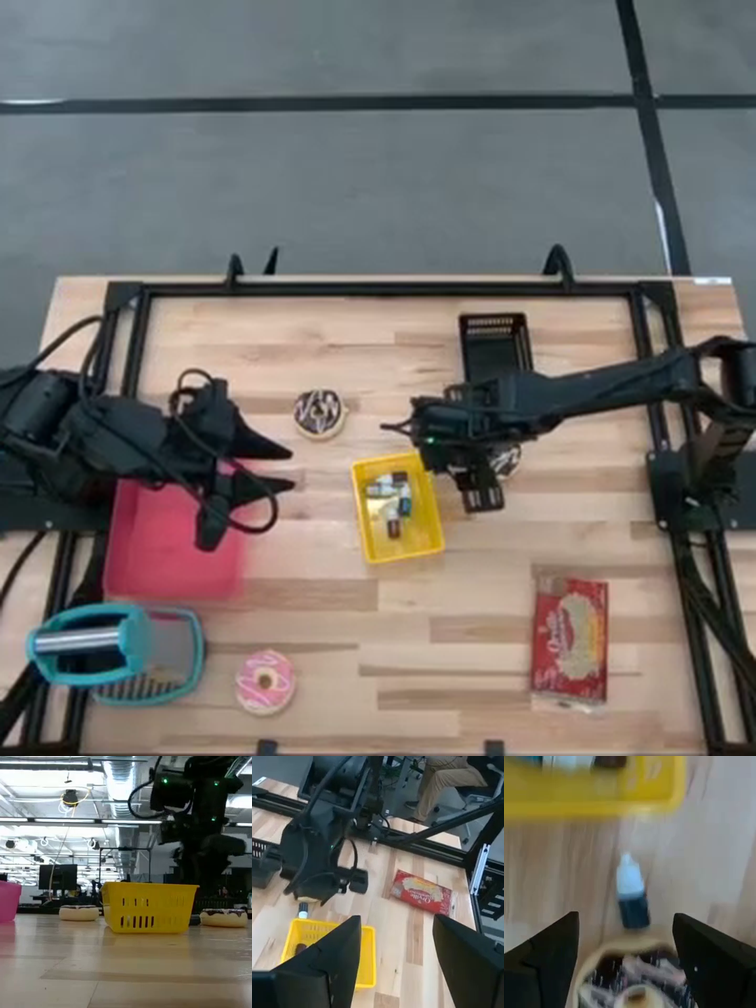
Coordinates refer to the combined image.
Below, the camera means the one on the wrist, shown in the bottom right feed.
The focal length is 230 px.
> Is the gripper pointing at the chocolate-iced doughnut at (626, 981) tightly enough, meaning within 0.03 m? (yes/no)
no
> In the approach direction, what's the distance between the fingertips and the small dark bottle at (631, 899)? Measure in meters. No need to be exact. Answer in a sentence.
Depth-wise, along the approach, the small dark bottle at (631, 899) lies in front of the fingers by 0.04 m.
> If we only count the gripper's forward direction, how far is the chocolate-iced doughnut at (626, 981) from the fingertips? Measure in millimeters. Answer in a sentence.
Counting only the direction the gripper points, the chocolate-iced doughnut at (626, 981) is ahead of the jaw tips by 12 mm.
